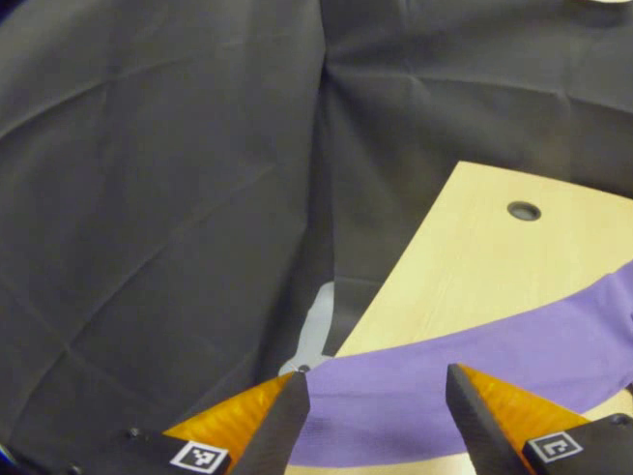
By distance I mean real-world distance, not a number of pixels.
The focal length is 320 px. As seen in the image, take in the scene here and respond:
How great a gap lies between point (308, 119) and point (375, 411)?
0.808m

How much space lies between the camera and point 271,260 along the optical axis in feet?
2.675

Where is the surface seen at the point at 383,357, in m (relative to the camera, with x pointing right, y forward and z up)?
(0.064, 0.284, -0.137)

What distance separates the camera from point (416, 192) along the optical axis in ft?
2.551

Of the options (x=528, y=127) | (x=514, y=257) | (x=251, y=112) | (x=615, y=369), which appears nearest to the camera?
(x=615, y=369)

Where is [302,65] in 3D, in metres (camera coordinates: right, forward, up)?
(-0.058, 0.734, 0.536)

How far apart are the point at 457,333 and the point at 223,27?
76.1cm

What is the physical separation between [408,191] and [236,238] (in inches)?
18.24

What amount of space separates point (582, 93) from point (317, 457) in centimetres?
76.6

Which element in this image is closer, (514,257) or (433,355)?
(433,355)

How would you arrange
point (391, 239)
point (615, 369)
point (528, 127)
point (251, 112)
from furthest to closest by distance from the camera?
point (391, 239) → point (251, 112) → point (528, 127) → point (615, 369)

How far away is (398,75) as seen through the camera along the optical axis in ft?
2.093

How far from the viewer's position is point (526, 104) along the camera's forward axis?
1.567ft

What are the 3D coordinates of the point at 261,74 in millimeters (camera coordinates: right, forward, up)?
(-148, 639, 439)

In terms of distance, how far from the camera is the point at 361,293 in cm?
107.1

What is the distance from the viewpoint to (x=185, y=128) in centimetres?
54.6

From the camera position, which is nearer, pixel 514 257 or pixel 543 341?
pixel 543 341

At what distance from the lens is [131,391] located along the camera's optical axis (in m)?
0.508

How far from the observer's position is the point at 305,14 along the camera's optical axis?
663mm

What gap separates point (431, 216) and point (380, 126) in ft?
1.272

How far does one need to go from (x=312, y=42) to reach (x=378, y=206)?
59.6 cm

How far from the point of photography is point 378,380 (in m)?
0.263

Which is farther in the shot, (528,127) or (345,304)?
(345,304)
